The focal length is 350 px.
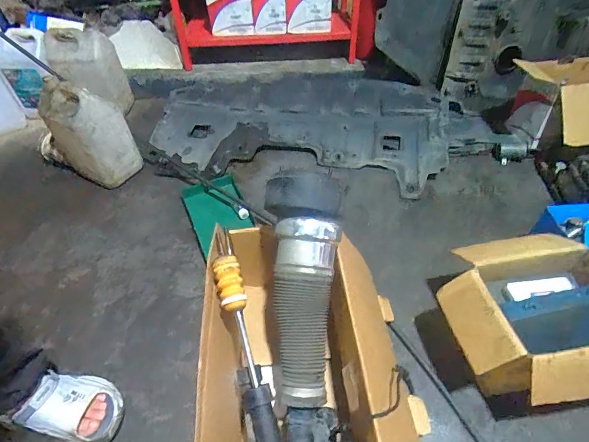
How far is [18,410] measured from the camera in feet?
2.299

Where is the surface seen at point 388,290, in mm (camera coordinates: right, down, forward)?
(271, 199, 1018)

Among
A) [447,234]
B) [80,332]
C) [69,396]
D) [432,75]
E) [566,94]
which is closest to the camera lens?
[69,396]

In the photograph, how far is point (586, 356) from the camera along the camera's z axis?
2.065 ft

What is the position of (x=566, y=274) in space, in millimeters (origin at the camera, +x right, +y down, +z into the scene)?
(607, 119, 791)

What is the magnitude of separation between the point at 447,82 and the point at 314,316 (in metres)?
1.315

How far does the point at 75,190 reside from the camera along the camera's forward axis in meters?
1.516

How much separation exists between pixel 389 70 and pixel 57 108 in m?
1.276

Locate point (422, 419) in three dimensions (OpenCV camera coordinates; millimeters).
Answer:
(262, 406, 724)

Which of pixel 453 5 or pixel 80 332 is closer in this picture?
pixel 80 332

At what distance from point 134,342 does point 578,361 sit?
954 millimetres

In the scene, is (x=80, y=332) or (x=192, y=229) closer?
(x=80, y=332)

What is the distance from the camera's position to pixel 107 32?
157.8 centimetres

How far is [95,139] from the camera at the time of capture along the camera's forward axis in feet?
3.762

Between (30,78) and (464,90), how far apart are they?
1.856 m

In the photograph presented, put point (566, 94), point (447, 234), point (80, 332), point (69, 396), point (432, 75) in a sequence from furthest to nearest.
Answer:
1. point (432, 75)
2. point (566, 94)
3. point (447, 234)
4. point (80, 332)
5. point (69, 396)

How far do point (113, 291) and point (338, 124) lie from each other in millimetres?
997

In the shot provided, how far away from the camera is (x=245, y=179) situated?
1.345 meters

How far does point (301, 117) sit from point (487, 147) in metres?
0.753

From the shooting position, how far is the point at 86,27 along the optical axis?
4.767ft

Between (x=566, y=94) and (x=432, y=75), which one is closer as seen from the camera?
(x=566, y=94)

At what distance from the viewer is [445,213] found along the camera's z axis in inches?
45.99

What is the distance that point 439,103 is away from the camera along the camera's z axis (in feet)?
4.887
